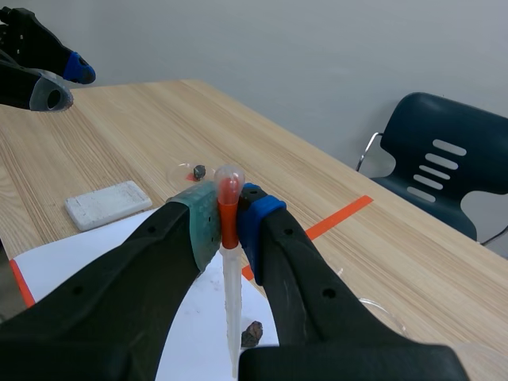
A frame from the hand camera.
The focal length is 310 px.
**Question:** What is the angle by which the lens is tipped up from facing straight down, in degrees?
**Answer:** 55

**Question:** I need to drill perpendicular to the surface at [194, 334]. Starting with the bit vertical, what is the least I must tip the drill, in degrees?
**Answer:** 1

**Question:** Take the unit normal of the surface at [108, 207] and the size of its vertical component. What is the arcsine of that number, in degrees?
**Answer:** 89

